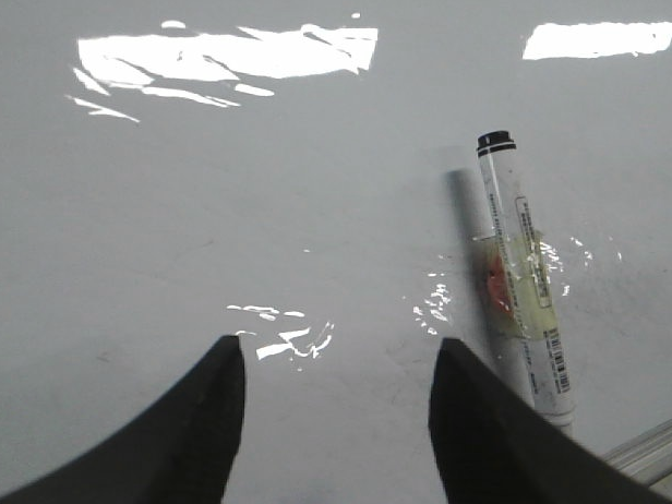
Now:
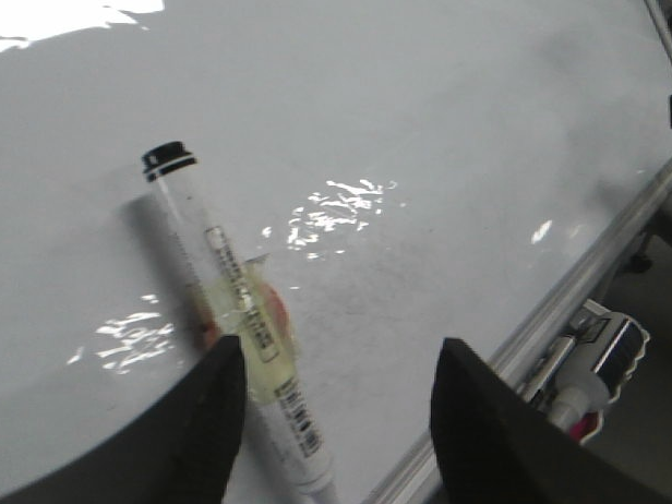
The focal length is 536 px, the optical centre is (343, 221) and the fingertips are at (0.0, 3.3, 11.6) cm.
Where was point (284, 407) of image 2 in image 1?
[549, 347]
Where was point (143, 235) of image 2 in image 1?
[456, 196]
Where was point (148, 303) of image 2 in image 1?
[451, 245]
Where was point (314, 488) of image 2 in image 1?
[558, 421]
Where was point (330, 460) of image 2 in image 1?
[573, 406]
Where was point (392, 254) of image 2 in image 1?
[629, 278]
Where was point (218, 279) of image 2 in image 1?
[518, 235]
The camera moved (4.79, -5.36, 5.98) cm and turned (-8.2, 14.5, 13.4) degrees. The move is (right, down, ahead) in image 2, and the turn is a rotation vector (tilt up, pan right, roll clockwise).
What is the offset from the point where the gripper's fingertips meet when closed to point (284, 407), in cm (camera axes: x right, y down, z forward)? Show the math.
In image 1: (549, 347)
Lens distortion: small
Without the rotation = (549, 347) rotated by (8.2, -14.5, -13.4) degrees = (416, 231)
Shift in y = 231 - 407 = -176 px
Pixels from centre = 231 - 221 = 10 px
Depth = (focal length * move down - pixels from centre * move ahead) / shift = (536 * (-5.36) - 10 * 5.98) / (-176) = (-2872.96 - 59.8) / (-176) = -2932.76 / (-176) = 16.7 cm
Right of the camera = (x - centre x) * depth / focal length = (284 - 343) * 16.7 / 536 = -1.8 cm
Down from the camera = (y - centre y) * depth / focal length = (407 - 221) * 16.7 / 536 = 5.8 cm
Offset = (right, down, depth) - fingertips = (-1.8, 5.8, 16.7) - (0.0, 3.3, 11.6) = (-1.8, 2.5, 5.1) cm
Between the fingers? no
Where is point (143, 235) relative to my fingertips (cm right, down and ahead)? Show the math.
In image 1: (456, 196)
Lens distortion: small
Without the rotation = (456, 196) rotated by (8.2, -14.5, -13.4) degrees = (303, 110)
Shift in x = 303 - 143 = 160 px
Pixels from centre = 303 - 343 = -40 px
Depth = (focal length * move right - pixels from centre * move ahead) / shift = (536 * 4.79 - (-40) * 5.98) / 160 = (2567.44 - (-239.2)) / 160 = 2806.64 / 160 = 17.5 cm
Right of the camera = (x - centre x) * depth / focal length = (143 - 343) * 17.5 / 536 = -6.5 cm
Down from the camera = (y - centre y) * depth / focal length = (235 - 221) * 17.5 / 536 = 0.5 cm
Offset = (right, down, depth) - fingertips = (-6.5, 0.5, 17.5) - (0.0, 3.3, 11.6) = (-6.5, -2.8, 5.9) cm
Between the fingers? no
